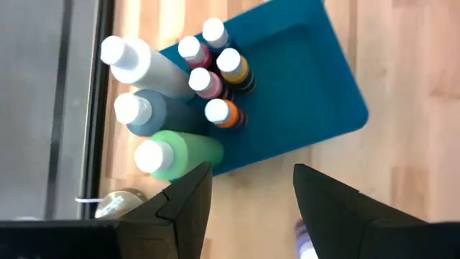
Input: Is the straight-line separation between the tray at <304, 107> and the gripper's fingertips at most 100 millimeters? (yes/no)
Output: no
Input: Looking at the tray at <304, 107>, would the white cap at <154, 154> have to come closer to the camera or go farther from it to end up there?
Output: farther
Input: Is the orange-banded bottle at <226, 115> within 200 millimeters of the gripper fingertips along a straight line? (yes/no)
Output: yes
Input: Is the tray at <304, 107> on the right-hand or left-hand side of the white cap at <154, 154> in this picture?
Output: right
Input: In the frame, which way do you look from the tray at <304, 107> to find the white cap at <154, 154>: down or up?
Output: down
